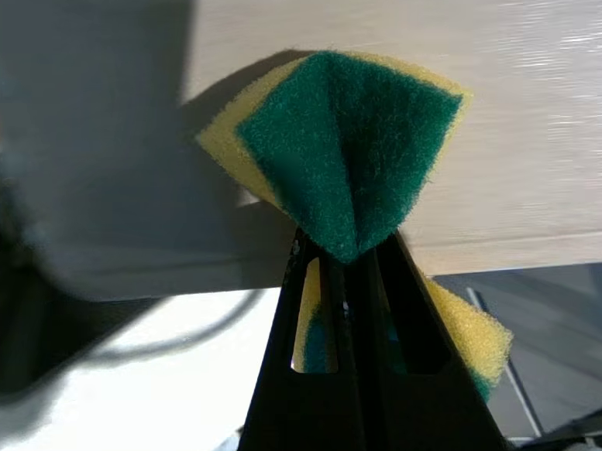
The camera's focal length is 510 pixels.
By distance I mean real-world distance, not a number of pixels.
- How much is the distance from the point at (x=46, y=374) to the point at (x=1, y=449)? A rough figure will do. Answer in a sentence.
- Between the point at (x=46, y=374) and the point at (x=1, y=449), the distance is 5 cm.
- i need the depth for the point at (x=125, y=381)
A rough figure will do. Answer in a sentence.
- The camera sees the point at (x=125, y=381) at a depth of 29 cm.
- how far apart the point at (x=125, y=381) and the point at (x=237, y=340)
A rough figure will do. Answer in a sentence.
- The point at (x=125, y=381) and the point at (x=237, y=340) sit about 7 cm from each other.
